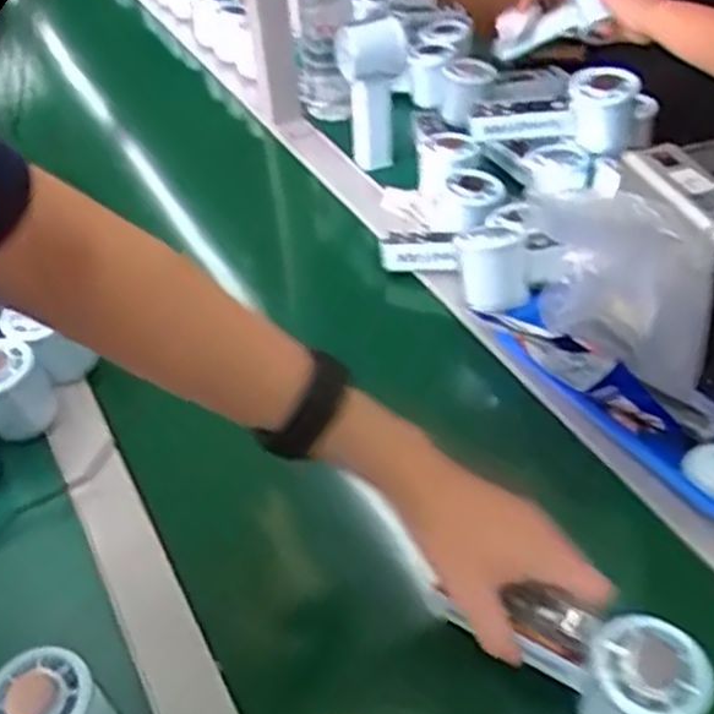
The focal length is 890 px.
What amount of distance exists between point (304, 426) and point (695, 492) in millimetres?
272

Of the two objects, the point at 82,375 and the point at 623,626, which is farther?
the point at 82,375

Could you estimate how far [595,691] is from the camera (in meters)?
0.476

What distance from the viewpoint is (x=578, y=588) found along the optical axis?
0.494 metres

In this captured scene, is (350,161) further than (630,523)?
Yes

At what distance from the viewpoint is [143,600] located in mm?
573

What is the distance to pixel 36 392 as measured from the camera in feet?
2.263

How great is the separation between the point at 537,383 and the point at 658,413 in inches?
4.08

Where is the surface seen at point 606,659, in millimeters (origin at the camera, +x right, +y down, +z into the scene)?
(132, 160, 468)

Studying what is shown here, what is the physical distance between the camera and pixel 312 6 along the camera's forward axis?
3.028ft

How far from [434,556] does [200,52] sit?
4.020ft

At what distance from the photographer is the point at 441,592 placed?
49.6 centimetres

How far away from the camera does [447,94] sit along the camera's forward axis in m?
0.978

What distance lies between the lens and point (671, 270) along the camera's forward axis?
1.945ft

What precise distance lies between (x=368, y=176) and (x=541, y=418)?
13.48 inches

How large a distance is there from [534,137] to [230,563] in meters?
0.584

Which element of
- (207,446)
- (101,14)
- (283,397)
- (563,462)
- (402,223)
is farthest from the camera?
(101,14)

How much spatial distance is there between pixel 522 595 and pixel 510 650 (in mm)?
31

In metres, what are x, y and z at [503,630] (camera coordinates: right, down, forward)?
(0.081, 0.151, 0.490)

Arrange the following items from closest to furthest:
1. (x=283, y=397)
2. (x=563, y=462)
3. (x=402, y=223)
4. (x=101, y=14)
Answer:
1. (x=283, y=397)
2. (x=563, y=462)
3. (x=402, y=223)
4. (x=101, y=14)

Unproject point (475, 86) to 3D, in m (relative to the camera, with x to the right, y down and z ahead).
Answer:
(0.126, -0.287, 0.947)

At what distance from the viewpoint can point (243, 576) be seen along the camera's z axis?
3.386 feet

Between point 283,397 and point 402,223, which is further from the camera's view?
point 402,223
